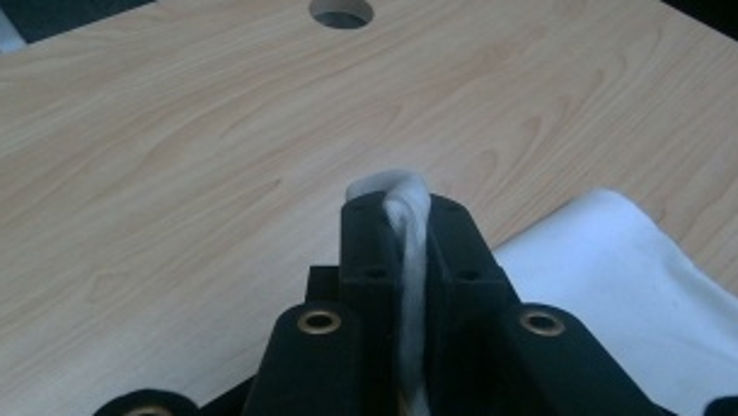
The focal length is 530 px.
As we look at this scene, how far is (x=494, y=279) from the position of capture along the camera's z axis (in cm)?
7.7

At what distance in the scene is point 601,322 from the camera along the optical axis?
10.26 inches

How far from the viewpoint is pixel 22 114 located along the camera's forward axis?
0.29m

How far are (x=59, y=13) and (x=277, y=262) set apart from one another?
1560 mm

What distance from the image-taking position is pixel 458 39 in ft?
1.28

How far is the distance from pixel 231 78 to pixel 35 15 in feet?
4.75

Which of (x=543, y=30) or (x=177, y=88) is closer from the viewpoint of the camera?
(x=177, y=88)

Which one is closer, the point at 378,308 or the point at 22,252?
the point at 378,308

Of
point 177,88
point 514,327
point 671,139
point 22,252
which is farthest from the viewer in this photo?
point 671,139

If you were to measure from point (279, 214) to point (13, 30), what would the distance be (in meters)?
1.46

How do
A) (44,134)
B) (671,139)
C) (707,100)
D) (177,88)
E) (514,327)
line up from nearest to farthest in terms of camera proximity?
(514,327)
(44,134)
(177,88)
(671,139)
(707,100)

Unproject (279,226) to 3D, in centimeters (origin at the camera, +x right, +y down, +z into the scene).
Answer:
(-4.7, 0.9, 27.2)

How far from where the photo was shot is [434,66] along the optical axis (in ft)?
1.21

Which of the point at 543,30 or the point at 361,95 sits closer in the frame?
the point at 361,95

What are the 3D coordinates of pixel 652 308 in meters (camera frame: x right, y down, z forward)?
(0.141, 0.050, 0.269)

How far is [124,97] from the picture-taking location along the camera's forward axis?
1.027ft

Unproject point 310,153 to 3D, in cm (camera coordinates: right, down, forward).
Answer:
(-3.4, -3.2, 30.6)

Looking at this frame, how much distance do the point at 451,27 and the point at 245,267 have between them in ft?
0.83

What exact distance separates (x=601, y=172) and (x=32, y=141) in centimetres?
33.3

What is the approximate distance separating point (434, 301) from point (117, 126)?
274 millimetres

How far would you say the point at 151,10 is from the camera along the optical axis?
368 millimetres

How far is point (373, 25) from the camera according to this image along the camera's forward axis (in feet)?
1.28

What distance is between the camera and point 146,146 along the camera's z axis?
293 mm
